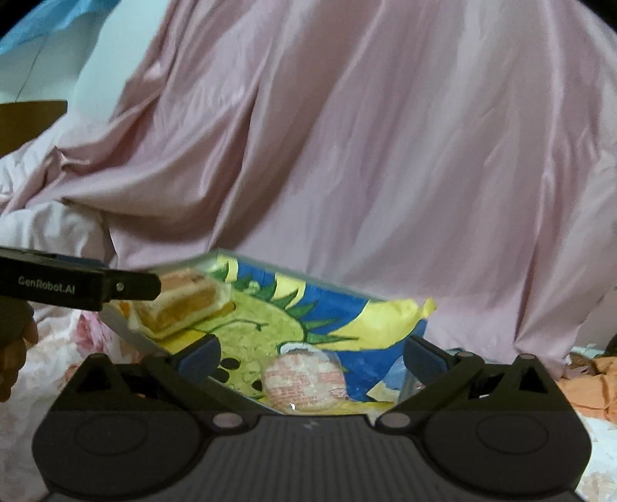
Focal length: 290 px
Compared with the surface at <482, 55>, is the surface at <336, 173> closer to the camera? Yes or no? no
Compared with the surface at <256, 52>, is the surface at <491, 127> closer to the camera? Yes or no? yes
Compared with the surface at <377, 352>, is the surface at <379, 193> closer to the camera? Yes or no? no
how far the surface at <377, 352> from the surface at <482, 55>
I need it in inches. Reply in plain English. Straight-line distance, the surface at <377, 352> to the surface at <482, 55>: 18.2 in.
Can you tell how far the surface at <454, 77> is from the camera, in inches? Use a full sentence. The surface at <454, 77> appears at a camera distance of 12.8 in.
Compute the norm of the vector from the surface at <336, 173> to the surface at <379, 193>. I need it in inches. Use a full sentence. The distance separating the surface at <336, 173> and the surface at <379, 193> is roughly 3.6 in.
